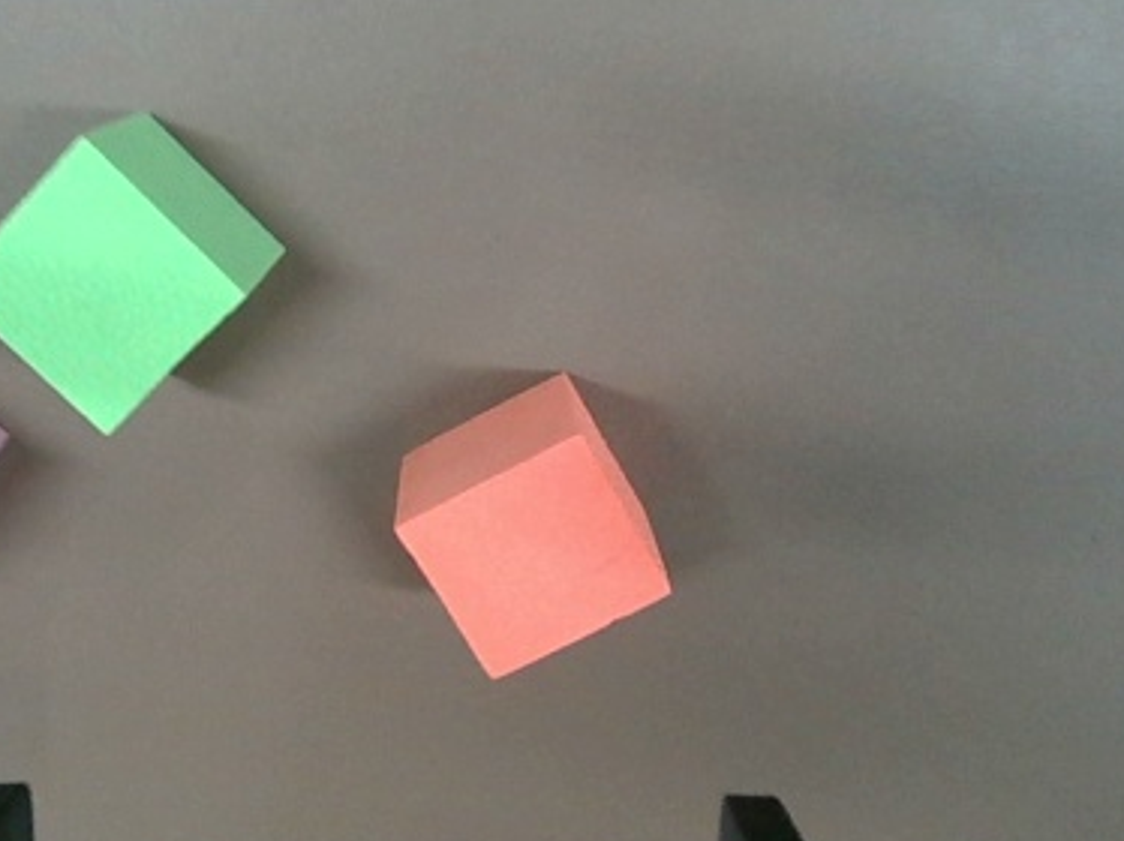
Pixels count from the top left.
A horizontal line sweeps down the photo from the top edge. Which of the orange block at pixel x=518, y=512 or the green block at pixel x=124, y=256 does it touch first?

The green block

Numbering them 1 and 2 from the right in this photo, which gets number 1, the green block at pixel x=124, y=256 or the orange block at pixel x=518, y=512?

The orange block

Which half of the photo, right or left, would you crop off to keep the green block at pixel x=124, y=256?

Right

